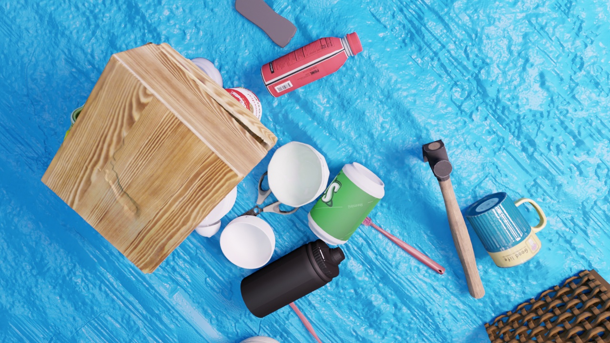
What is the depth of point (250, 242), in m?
0.829
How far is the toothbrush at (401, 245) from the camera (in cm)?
82.5
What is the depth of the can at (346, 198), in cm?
79.1
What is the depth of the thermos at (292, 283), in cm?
84.1
